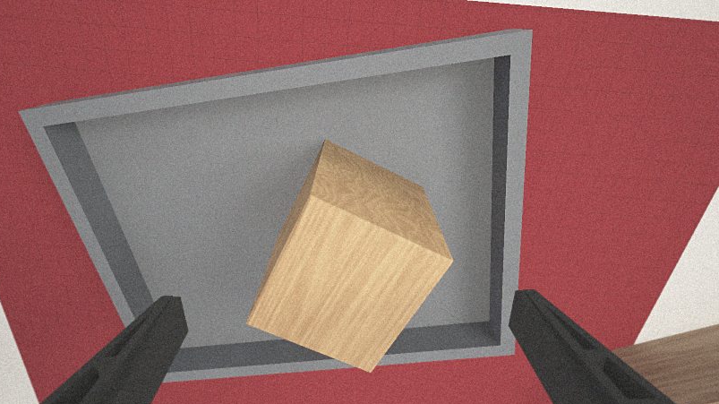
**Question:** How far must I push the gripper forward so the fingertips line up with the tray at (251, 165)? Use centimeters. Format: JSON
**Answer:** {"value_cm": 7.5}

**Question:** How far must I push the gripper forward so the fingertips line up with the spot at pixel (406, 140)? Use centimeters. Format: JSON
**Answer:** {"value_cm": 7.2}

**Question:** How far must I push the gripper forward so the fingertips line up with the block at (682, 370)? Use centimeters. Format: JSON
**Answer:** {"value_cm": 5.2}

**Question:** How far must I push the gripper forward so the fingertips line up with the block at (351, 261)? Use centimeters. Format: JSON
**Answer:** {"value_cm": 1.1}

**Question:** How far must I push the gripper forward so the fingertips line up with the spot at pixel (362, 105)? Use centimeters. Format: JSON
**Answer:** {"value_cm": 7.2}

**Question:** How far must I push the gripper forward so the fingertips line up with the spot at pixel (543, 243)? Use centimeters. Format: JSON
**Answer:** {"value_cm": 7.4}

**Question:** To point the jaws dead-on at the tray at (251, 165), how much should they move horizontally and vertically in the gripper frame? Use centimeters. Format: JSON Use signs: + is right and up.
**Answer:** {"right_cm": -4.2, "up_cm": 2.1}

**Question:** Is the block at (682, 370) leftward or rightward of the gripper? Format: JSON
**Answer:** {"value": "right"}

